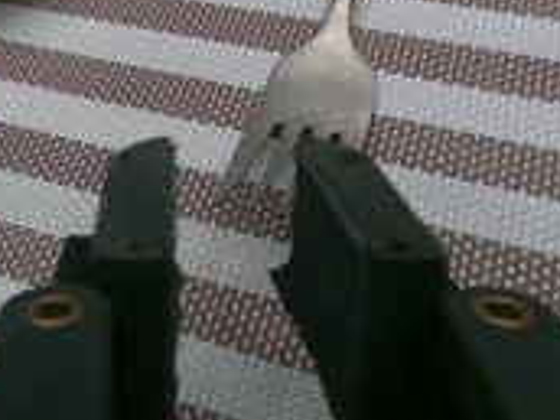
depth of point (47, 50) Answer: About 6.4 inches from the camera.
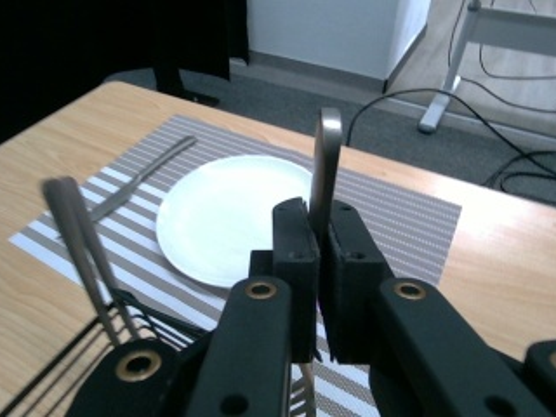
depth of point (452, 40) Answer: About 84.6 inches from the camera.
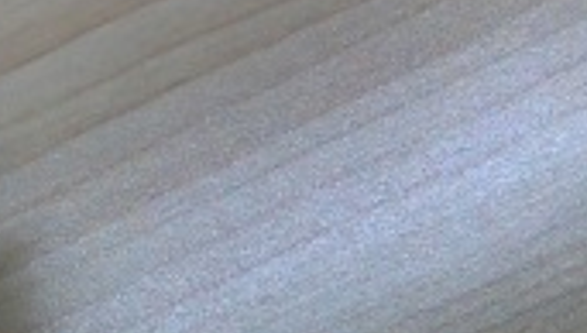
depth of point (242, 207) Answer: About 4.2 inches from the camera.
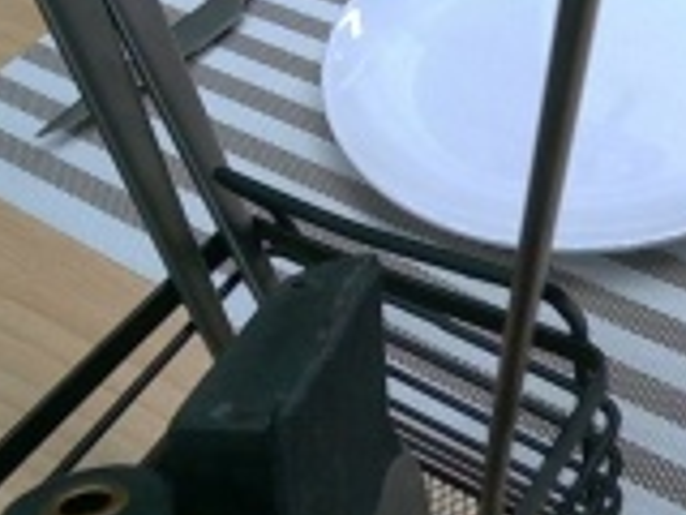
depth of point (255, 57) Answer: About 16.2 inches from the camera.
